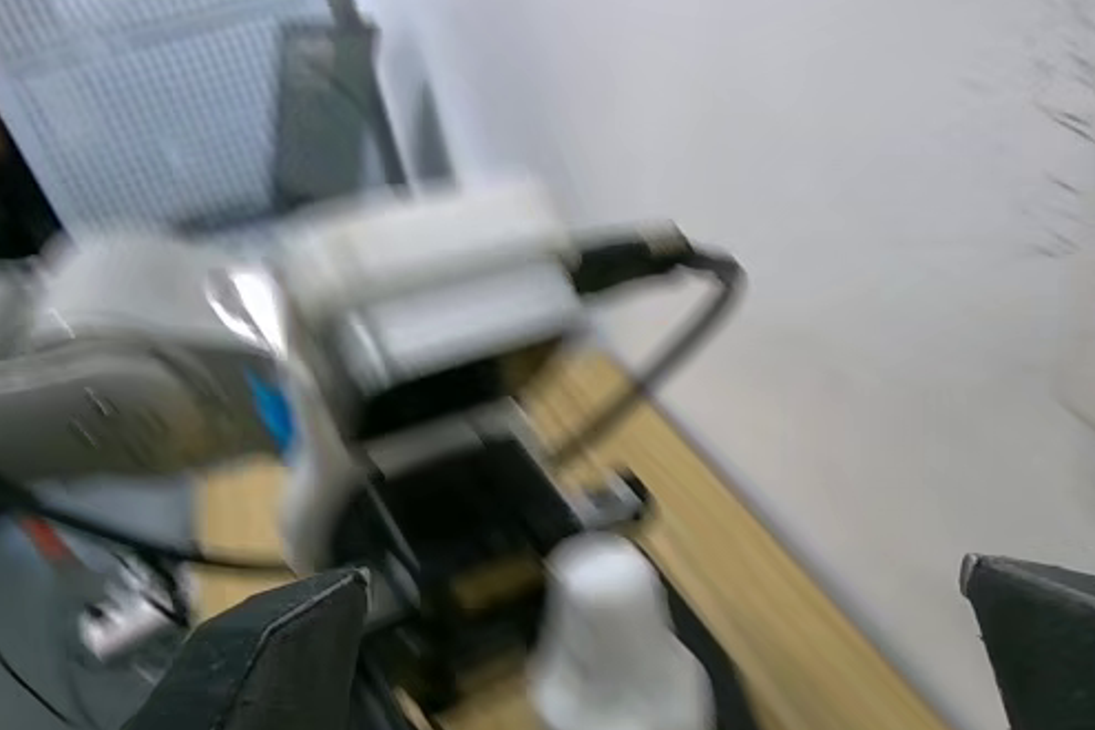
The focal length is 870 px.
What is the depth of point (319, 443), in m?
0.164
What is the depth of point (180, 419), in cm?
23.6
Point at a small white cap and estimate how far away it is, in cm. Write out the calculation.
Position in the image: (620, 691)
Opposite edges: (531, 698), (704, 670)
Apparent size = √((704 − 531)² + (698 − 670)²) = 175 px
Actual size ≈ 2.5 cm
Distance = focal length × actual size / apparent size = 870 × 2.5 / 175 = 12.4 cm
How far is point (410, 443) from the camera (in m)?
0.171
